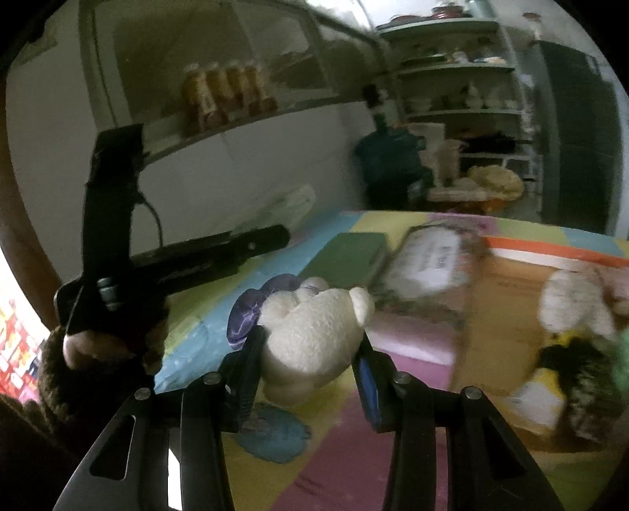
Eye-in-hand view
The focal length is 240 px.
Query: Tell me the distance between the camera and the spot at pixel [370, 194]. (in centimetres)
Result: 102.8 centimeters.
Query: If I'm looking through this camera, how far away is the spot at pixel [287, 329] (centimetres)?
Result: 10.3 centimeters.
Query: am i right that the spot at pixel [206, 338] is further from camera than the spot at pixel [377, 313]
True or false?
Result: True.
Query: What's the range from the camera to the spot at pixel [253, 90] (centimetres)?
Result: 50.1 centimeters.
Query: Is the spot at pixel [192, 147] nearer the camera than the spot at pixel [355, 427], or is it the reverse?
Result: The spot at pixel [355, 427].
